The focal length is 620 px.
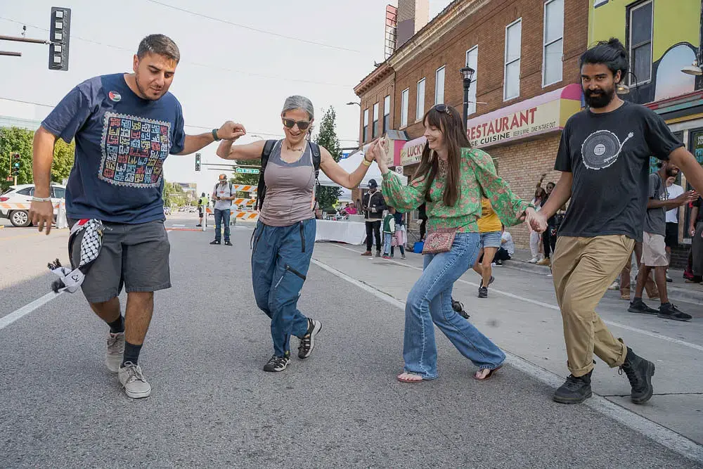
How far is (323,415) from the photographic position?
327 centimetres

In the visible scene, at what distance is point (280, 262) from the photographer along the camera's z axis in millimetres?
4129

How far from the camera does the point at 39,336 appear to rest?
15.9 feet

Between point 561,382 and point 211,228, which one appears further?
point 211,228

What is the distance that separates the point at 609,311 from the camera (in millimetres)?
7445

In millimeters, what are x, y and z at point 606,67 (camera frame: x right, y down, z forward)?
(1463, -960, 3551)

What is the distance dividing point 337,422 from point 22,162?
57602 millimetres

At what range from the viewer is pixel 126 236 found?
11.6 feet

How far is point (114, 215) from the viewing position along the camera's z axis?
139 inches

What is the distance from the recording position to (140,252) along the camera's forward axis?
3.58 metres

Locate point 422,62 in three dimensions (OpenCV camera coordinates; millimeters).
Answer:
(3255, -7935, 28500)

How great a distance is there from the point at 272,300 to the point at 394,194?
107 centimetres

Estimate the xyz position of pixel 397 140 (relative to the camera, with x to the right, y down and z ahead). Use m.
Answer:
(2.19, -4.45, 29.47)

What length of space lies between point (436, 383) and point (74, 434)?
7.01 ft

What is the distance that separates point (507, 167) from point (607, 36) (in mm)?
5652

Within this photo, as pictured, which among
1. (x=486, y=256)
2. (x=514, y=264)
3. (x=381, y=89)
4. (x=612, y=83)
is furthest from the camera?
(x=381, y=89)

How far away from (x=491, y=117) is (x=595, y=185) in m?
16.9

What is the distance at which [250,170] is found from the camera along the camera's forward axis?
23.8 m

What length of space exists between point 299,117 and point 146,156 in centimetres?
105

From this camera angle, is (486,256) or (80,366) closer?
(80,366)

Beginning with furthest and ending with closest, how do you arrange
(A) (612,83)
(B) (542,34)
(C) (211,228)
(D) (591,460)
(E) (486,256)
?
(C) (211,228) → (B) (542,34) → (E) (486,256) → (A) (612,83) → (D) (591,460)

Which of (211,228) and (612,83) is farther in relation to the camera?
(211,228)

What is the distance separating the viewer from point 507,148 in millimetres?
20031
